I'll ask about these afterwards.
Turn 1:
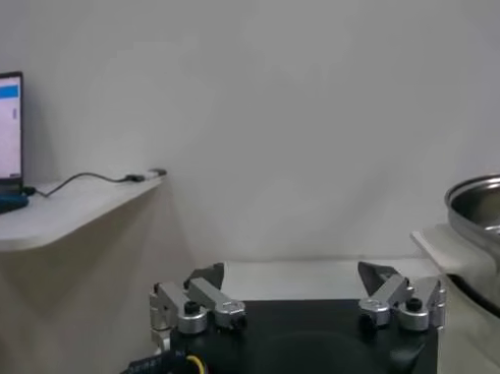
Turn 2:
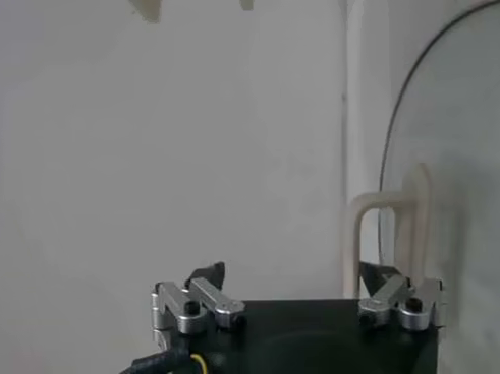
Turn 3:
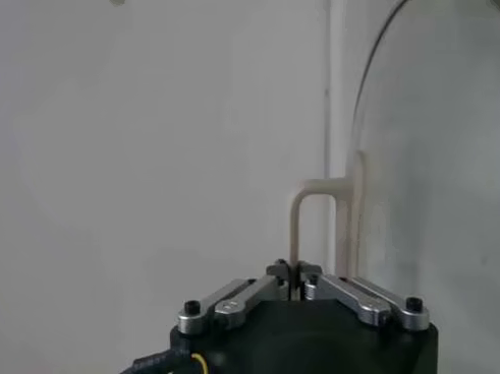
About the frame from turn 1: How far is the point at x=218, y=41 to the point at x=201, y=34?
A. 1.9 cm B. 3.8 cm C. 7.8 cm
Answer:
B. 3.8 cm
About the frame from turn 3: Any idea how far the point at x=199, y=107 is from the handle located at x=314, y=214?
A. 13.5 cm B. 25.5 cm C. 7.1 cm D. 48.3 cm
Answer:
B. 25.5 cm
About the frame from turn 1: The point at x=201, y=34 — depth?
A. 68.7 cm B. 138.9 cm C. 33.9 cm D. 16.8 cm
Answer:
A. 68.7 cm
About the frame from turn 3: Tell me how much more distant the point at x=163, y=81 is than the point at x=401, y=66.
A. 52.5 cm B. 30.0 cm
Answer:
B. 30.0 cm
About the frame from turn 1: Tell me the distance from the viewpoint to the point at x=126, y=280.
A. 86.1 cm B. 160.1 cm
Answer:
A. 86.1 cm
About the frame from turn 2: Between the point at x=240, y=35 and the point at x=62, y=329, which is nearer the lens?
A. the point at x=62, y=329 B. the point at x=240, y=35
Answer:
B. the point at x=240, y=35
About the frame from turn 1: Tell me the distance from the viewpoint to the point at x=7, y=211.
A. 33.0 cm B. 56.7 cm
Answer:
B. 56.7 cm
